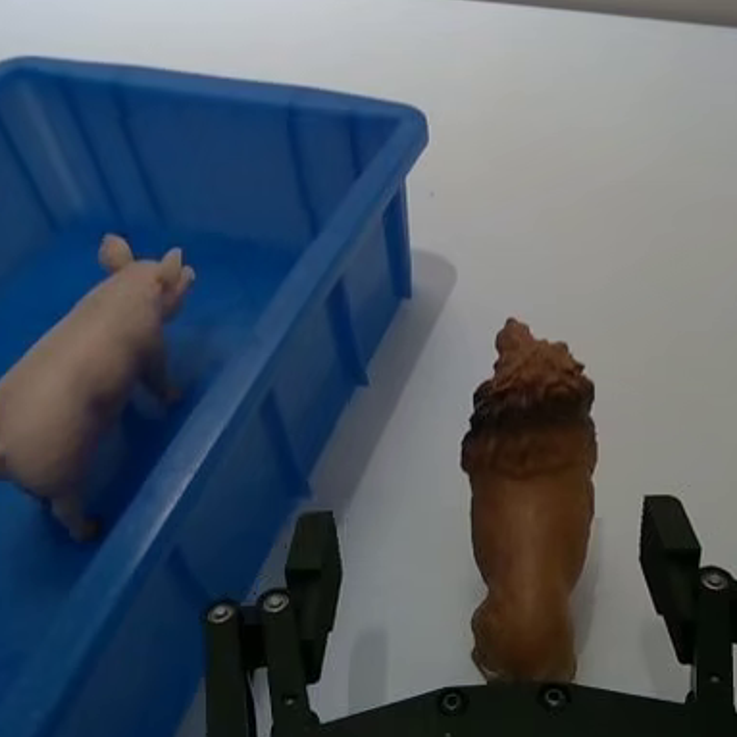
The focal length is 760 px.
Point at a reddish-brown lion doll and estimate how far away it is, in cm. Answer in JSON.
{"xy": [530, 478], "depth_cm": 17.7}
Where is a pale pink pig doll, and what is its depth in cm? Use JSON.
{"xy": [77, 381], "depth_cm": 20.9}
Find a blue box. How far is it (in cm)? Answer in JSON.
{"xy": [337, 295], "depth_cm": 22.6}
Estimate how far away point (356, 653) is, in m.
0.204
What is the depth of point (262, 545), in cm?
21.4
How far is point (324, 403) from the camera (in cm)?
23.8
